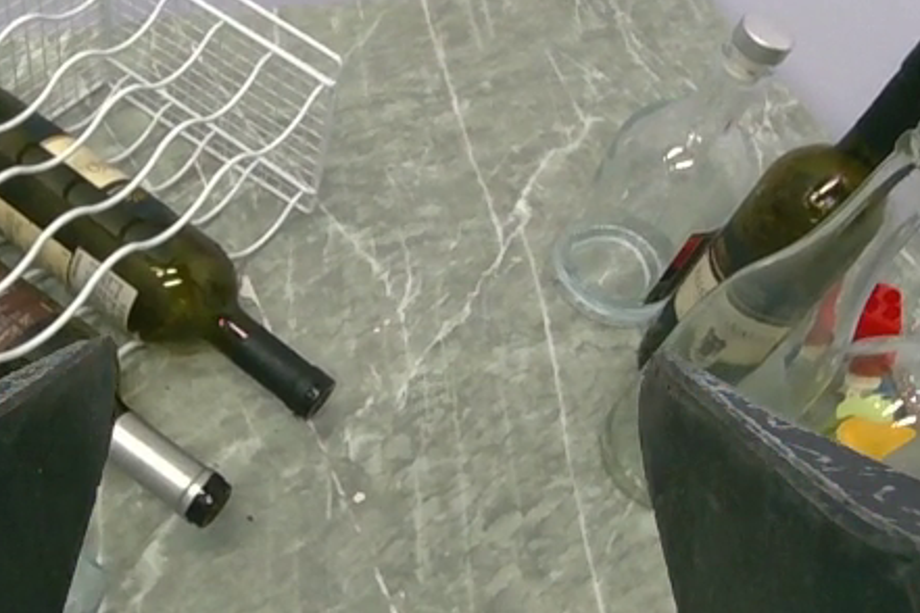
how much do we shift the wrist sideways to center the fingers on the wine bottle near [810, 178]
Measure in m. Answer: right: 0.221 m
how much further forward from fingertips to the wine bottle near [810, 178]
Measure in m. Answer: 0.265 m
In this picture, the cap near [762, 40] is left of the gripper or right? Answer: right
What's the remaining forward stroke to the cap near [762, 40]? Measure in m. Answer: 0.329 m
